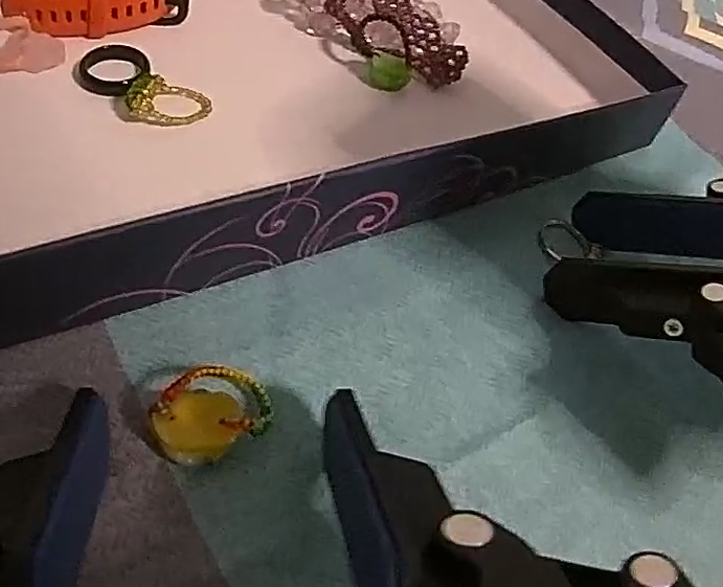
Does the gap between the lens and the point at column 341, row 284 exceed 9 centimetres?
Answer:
Yes
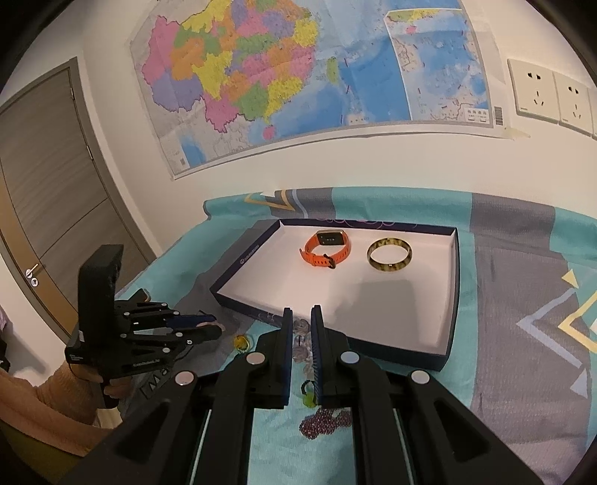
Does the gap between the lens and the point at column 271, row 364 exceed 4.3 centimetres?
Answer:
Yes
